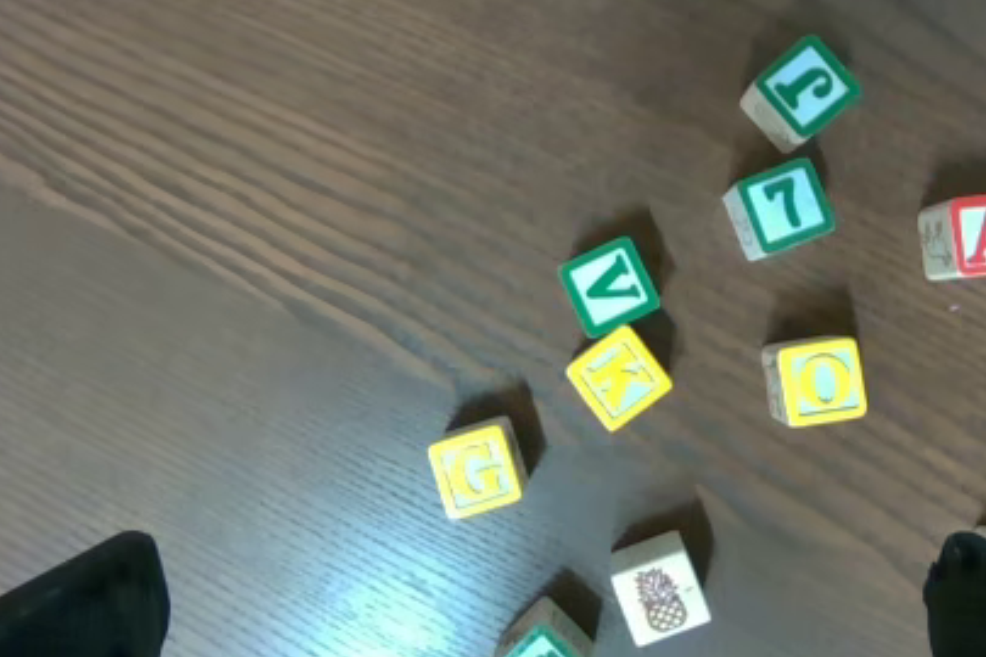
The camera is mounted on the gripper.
> Find the true width of the pineapple block at column 656, row 580. Report lengths in centimetres. Just the number.
2.9
> Does the yellow cube at column 622, row 383 measure less than 4.8 centimetres from side to side? (Y/N)
Y
> what depth is the pineapple block at column 656, row 580 at
Report lengths in centimetres. Just the number.
29.7
